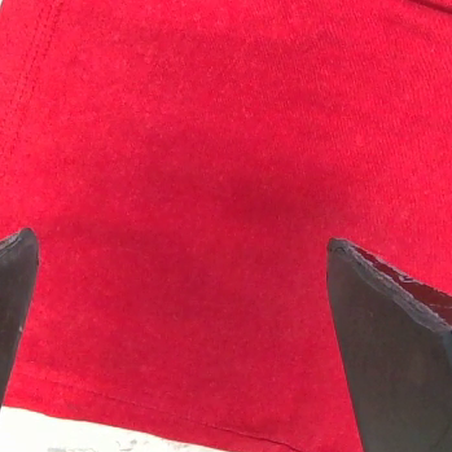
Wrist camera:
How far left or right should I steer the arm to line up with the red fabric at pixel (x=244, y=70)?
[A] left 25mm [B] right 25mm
B
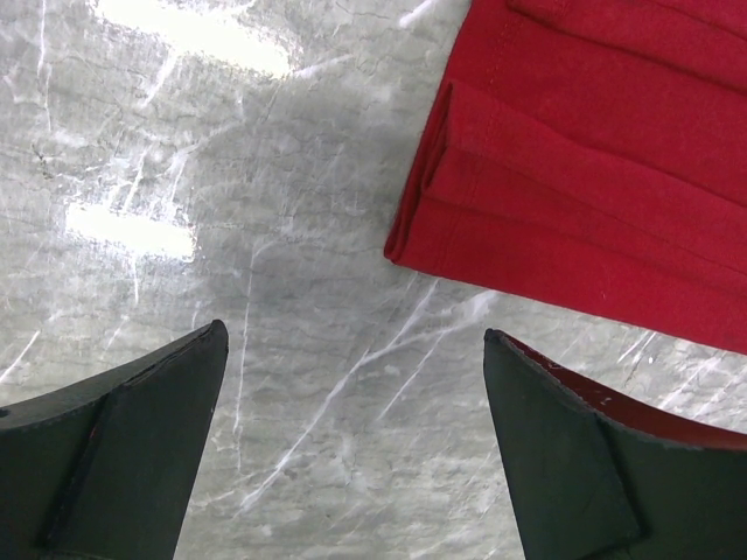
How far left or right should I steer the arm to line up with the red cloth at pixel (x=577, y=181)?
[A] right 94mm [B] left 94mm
A
